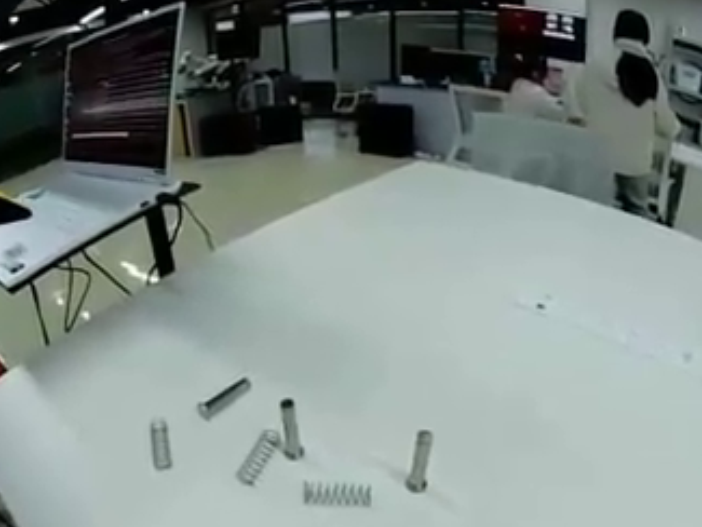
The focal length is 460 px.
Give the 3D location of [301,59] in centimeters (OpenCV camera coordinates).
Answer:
(-59.9, -278.6, 572.8)

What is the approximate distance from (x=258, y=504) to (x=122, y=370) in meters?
0.25

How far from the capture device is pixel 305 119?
5666mm

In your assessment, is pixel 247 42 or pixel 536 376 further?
pixel 247 42

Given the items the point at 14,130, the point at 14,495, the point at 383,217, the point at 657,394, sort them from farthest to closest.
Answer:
the point at 14,130
the point at 383,217
the point at 657,394
the point at 14,495

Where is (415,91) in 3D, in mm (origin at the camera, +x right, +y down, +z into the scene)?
(684, -1815, 4533)

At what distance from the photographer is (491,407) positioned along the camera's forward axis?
1.315 ft

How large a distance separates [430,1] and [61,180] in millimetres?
5770

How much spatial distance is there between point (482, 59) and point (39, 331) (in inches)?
212.04

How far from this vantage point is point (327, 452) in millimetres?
355

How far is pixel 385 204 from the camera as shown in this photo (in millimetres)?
923

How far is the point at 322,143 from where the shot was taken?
5.38 metres

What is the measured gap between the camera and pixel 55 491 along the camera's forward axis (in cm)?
30.0

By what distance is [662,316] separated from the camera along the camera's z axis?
55.7cm

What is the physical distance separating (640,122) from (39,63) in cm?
624.2

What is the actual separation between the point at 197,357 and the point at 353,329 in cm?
17.9

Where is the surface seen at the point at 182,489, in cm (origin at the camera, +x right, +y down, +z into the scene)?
(-13.5, 17.7, 31.5)

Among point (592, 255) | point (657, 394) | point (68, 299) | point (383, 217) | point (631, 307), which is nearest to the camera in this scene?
point (657, 394)

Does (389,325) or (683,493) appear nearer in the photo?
(683,493)

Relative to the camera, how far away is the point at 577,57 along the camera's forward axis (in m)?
2.77

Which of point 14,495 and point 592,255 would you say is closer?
point 14,495

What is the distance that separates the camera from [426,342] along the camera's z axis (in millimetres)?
495

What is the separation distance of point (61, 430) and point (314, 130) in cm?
555.4
